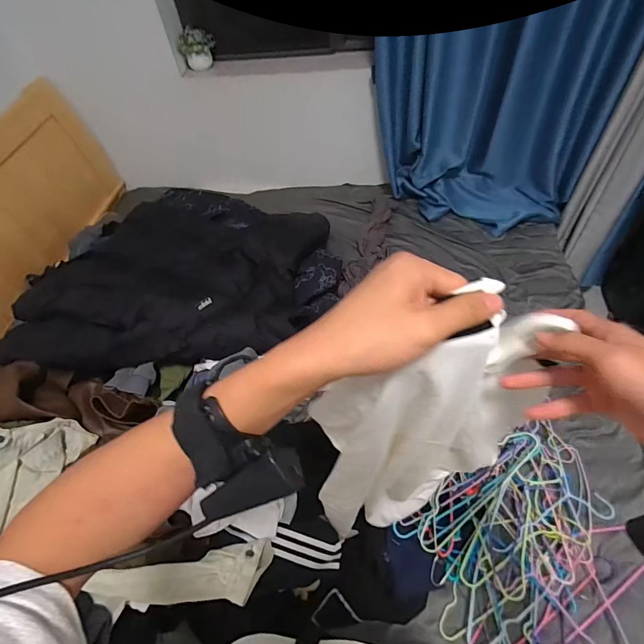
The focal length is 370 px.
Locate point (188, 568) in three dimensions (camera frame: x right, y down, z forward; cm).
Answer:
(-25.4, 47.0, 70.9)

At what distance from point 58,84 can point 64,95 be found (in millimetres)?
38

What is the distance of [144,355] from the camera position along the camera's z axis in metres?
0.95

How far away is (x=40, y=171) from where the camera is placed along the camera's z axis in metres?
1.43

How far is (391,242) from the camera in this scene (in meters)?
1.52

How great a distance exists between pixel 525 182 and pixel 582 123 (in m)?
0.27

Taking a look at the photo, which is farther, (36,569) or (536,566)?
(536,566)

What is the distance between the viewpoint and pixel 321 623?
0.83 meters

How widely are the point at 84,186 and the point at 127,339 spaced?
1.09 m

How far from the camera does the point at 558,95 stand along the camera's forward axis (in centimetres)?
132.1

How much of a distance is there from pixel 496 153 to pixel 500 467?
122.7 cm

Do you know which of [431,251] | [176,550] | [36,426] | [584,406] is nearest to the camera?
[584,406]

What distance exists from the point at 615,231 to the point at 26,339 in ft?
6.97

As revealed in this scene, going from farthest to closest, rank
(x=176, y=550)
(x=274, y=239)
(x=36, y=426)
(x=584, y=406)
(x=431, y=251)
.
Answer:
1. (x=431, y=251)
2. (x=274, y=239)
3. (x=36, y=426)
4. (x=176, y=550)
5. (x=584, y=406)

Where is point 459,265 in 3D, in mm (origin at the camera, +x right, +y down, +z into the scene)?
(519, -214, 1411)

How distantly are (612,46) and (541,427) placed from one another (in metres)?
1.22

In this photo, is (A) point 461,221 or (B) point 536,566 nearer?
(B) point 536,566

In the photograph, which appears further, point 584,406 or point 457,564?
point 457,564

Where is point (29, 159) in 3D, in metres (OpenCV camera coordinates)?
(-1.091, -0.605, 1.388)

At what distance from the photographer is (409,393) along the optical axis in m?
0.30

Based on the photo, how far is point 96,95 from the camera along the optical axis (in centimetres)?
157.0

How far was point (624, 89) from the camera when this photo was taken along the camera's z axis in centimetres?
124.0

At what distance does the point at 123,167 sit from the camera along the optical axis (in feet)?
5.89
